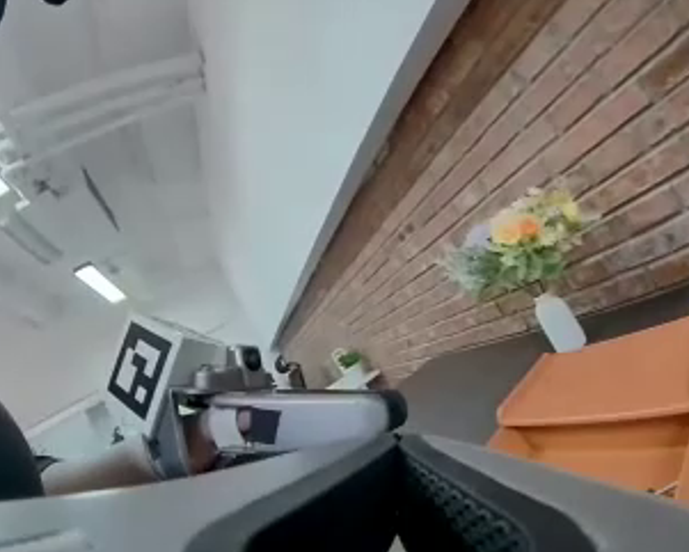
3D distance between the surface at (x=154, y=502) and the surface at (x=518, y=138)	0.754 m
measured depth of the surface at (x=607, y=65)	0.406 m
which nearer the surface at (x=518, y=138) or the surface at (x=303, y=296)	the surface at (x=518, y=138)
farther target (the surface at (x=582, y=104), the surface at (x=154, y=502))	the surface at (x=582, y=104)
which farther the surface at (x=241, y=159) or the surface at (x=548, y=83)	the surface at (x=241, y=159)
